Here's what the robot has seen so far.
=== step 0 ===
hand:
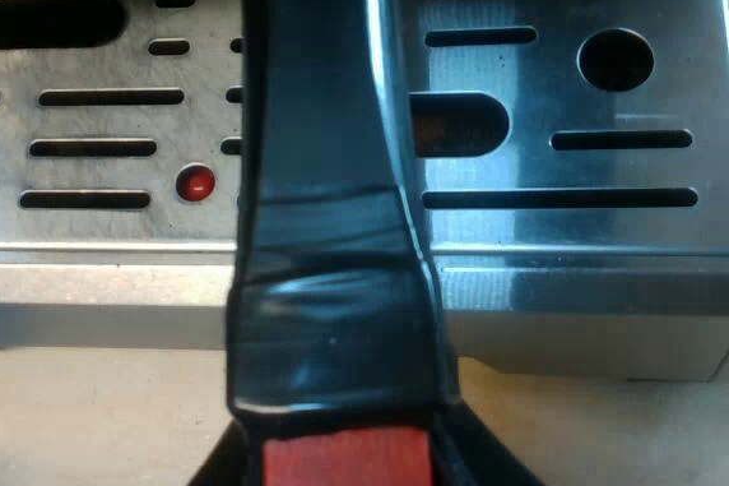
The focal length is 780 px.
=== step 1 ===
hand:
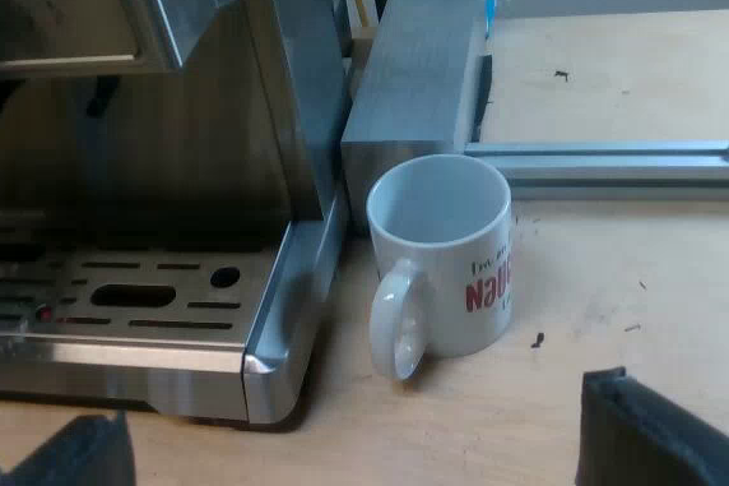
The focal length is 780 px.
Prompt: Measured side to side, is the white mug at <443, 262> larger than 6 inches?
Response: Nope

